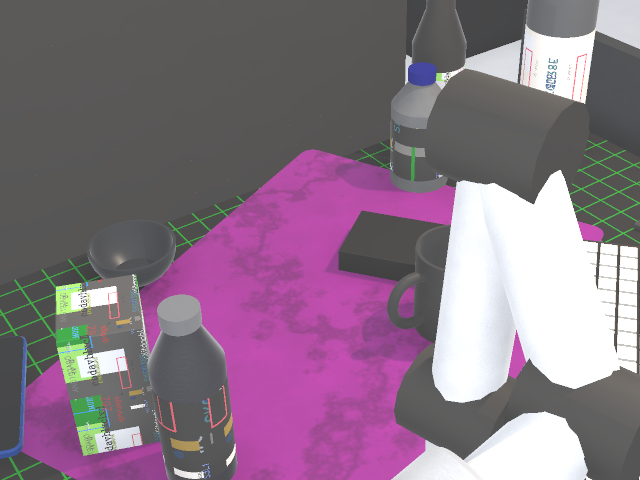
### how far away is the bottle at (191, 395) from the camera in this shot
It's about 68.9cm away.

### At what distance from the camera does the bowl at (133, 250) appear?
The bowl at (133, 250) sits about 99.7cm away.

### In this picture, how far from the camera is the point at (37, 253)?
Around 126.6cm.

### Need to know if the box at (106, 363) is further from the camera than the point at (501, 365). (Y/N)
Y

### Let me know the depth of the point at (634, 282).
It's about 91.8cm away.

